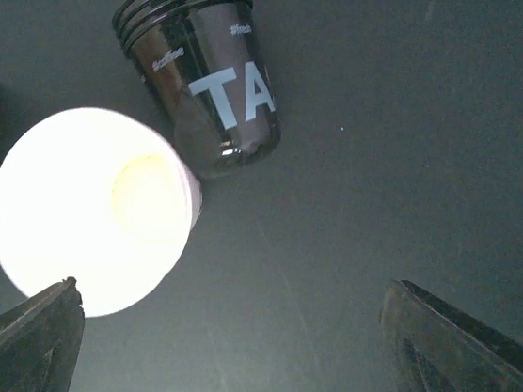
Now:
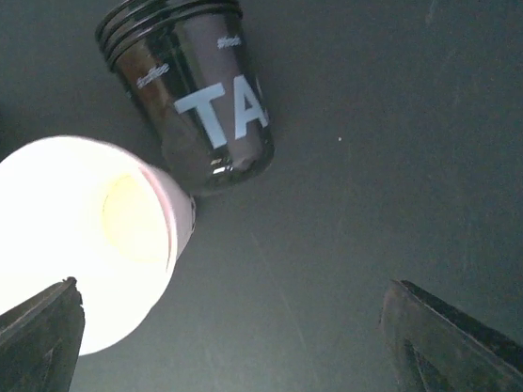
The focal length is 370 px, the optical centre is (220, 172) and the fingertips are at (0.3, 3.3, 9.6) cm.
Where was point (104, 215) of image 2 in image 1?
[114, 197]
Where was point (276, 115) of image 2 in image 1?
[281, 105]
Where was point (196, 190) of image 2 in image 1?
[205, 171]
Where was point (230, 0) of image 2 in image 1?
out of view
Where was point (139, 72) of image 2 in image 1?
[154, 56]
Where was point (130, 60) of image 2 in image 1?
[145, 45]
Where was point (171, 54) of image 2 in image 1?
[185, 39]
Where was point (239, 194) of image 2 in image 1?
[245, 177]
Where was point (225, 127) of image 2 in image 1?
[235, 109]
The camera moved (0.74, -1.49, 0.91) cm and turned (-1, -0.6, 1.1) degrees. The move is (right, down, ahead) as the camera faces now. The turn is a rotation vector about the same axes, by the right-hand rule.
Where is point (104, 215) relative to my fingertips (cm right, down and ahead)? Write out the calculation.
Match in image 1: (114, 197)
Lens distortion: small
Without the rotation = (114, 197) rotated by (1, 0.6, -1.1) degrees = (119, 192)
Shift in y = 192 - 215 = -23 px
Pixels from centre = 192 - 172 = 20 px
Depth = (focal length * move down - pixels from centre * move ahead) / shift = (370 * (-1.49) - 20 * 0.91) / (-23) = (-551.3 - 18.2) / (-23) = -569.5 / (-23) = 24.8 cm
Right of the camera = (x - centre x) * depth / focal length = (104 - 220) * 24.8 / 370 = -7.8 cm
Down from the camera = (y - centre y) * depth / focal length = (215 - 172) * 24.8 / 370 = 2.9 cm
Offset = (right, down, depth) - fingertips = (-7.8, 2.9, 24.8) - (0.3, 3.3, 9.6) = (-8.1, -0.4, 15.2) cm
If I closed now, would that point be between the fingertips? no
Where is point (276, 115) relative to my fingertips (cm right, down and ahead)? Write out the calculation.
Match in image 1: (281, 105)
Lens distortion: small
Without the rotation = (281, 105) rotated by (1, 0.6, -1.1) degrees = (284, 97)
Shift in y = 97 - 115 = -18 px
Pixels from centre = 97 - 172 = -75 px
Depth = (focal length * move down - pixels from centre * move ahead) / shift = (370 * (-1.49) - (-75) * 0.91) / (-18) = (-551.3 - (-68.25)) / (-18) = -483.05 / (-18) = 26.8 cm
Right of the camera = (x - centre x) * depth / focal length = (276 - 220) * 26.8 / 370 = 4.1 cm
Down from the camera = (y - centre y) * depth / focal length = (115 - 172) * 26.8 / 370 = -4.1 cm
Offset = (right, down, depth) - fingertips = (4.1, -4.1, 26.8) - (0.3, 3.3, 9.6) = (3.8, -7.4, 17.2) cm
If I closed now, would that point be between the fingertips? no
